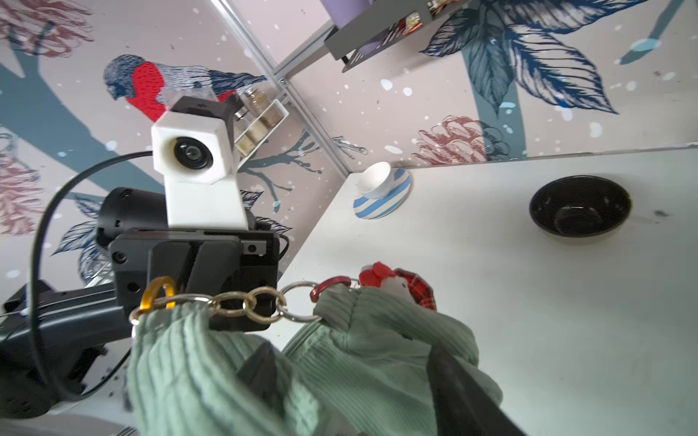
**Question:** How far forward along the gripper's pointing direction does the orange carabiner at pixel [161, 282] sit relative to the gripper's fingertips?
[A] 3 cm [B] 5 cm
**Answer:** A

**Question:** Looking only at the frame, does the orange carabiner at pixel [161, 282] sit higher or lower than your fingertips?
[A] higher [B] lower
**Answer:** A

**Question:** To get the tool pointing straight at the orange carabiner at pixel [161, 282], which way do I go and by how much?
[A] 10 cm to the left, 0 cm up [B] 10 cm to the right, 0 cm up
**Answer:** A

